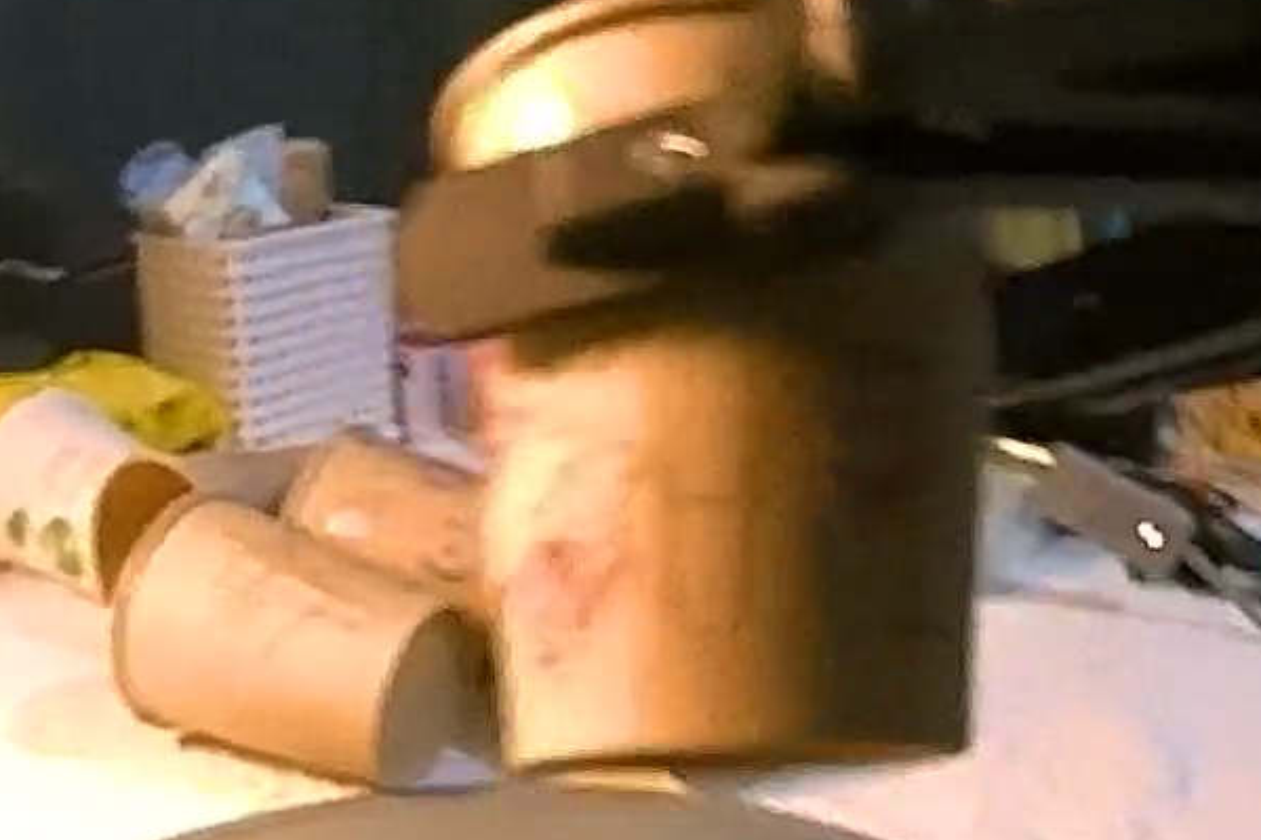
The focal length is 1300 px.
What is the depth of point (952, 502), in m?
0.139
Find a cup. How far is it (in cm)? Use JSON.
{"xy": [264, 638], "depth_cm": 32.1}
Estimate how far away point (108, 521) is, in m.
0.403
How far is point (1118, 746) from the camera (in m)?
0.385
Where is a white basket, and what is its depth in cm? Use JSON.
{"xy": [287, 325], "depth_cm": 55.2}
